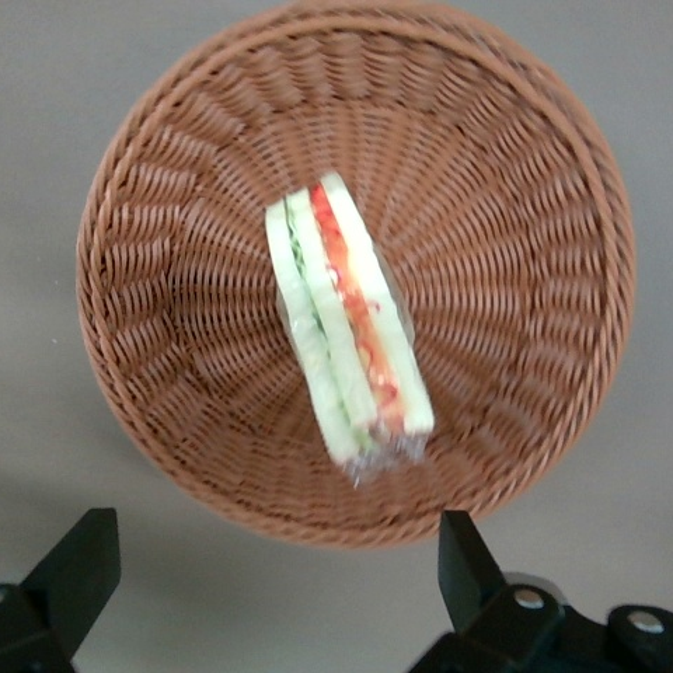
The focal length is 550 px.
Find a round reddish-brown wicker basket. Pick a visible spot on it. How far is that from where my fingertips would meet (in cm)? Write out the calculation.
Where the fingertips would meet: pixel (283, 518), depth ~ 16.3 cm
Round reddish-brown wicker basket: pixel (181, 352), depth ~ 33.8 cm
Ahead = object depth - fingertip depth = 33.8 - 16.3 = 17.5 cm
Right of the fingertips ~ -7.6 cm
Down from the fingertips ~ -4.7 cm
Straight-line distance = sqrt(ahead**2 + right**2 + down**2) = sqrt(17.5**2 + (-7.6)**2 + (-4.7)**2) = 19.6 cm
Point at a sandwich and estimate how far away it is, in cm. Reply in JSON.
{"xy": [348, 331], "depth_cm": 24.4}
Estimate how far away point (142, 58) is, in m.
0.307
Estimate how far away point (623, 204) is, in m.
0.267
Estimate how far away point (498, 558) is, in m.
0.388
